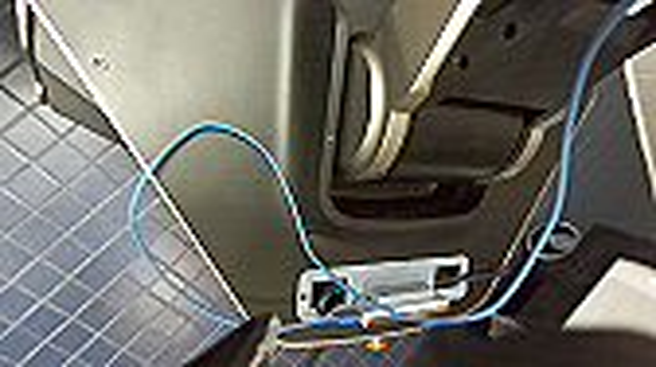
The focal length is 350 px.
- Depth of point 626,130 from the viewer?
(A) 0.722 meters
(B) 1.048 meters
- (B)
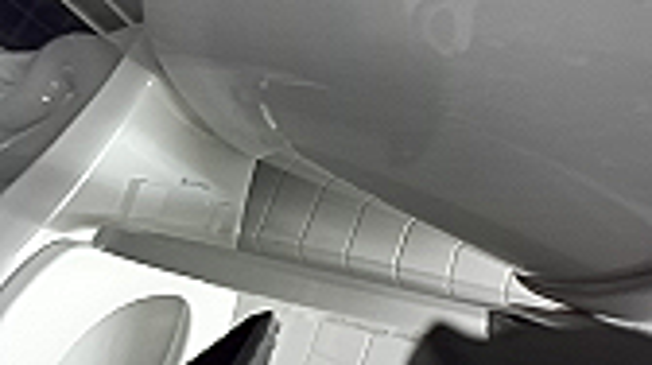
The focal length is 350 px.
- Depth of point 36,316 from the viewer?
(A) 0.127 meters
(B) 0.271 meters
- (B)
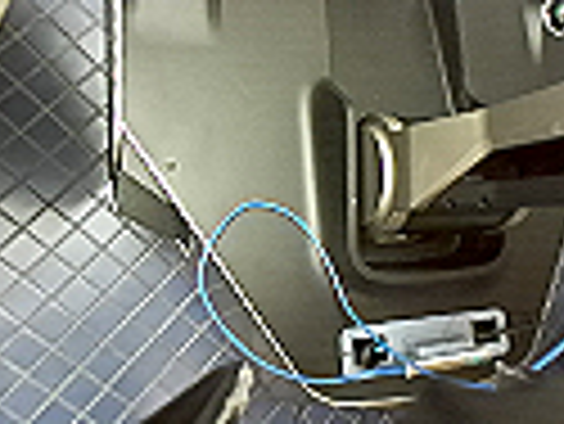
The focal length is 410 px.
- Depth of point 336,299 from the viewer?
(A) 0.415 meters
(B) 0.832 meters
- (A)
